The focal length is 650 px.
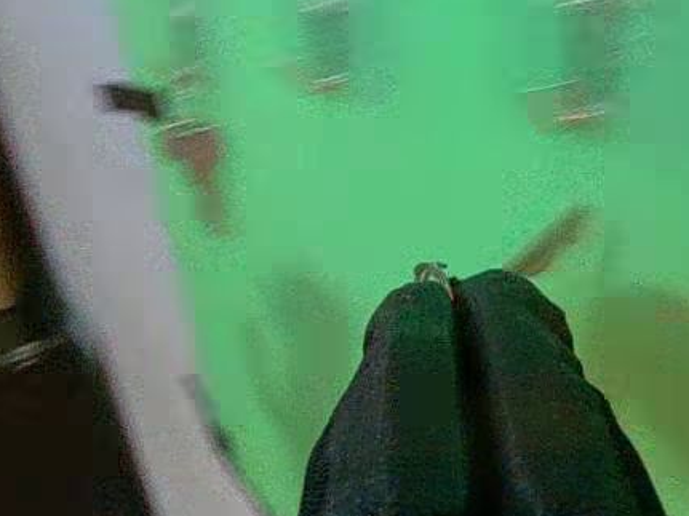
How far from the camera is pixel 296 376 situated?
0.296 m

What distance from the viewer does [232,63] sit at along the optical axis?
0.241m

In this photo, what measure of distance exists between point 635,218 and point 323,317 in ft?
0.489

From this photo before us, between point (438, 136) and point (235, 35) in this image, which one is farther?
point (235, 35)

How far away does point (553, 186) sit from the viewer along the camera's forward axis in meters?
0.138

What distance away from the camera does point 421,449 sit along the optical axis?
2.44 inches

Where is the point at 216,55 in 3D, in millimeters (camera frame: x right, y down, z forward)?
(-49, -78, 250)

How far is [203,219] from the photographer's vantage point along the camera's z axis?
32.0cm

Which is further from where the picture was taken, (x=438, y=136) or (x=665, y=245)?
(x=438, y=136)

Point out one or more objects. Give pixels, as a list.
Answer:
- small metal ring [435,275]

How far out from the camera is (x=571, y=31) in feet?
0.402

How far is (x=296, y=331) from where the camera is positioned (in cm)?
27.9

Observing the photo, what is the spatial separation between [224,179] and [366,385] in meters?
0.222

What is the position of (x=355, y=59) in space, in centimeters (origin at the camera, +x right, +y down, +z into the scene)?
(0.3, -5.6, 18.2)

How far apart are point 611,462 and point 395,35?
0.132 m

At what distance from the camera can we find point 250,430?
37.6 cm

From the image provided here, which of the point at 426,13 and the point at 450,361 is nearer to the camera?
the point at 450,361

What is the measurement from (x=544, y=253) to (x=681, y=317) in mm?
34
